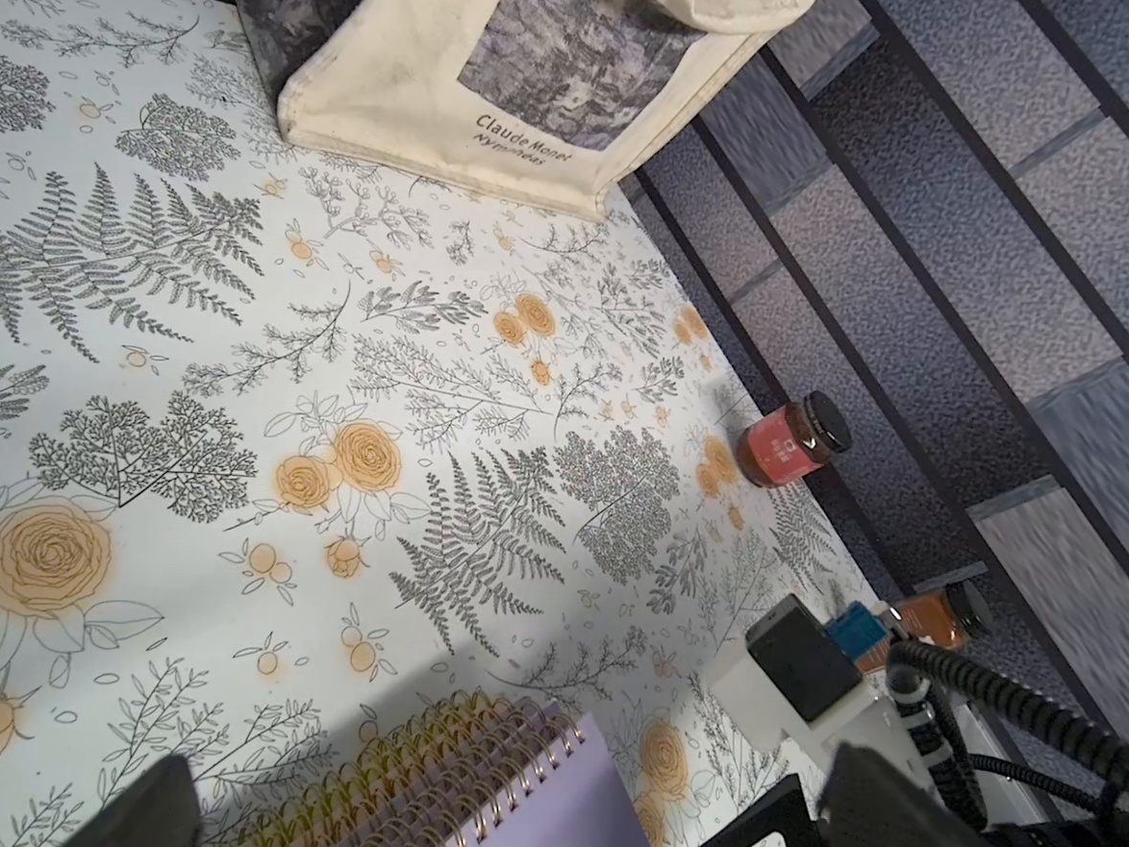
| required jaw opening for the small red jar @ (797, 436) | 6 cm |
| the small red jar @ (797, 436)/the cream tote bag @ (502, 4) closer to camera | the cream tote bag |
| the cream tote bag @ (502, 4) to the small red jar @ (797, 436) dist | 40 cm |
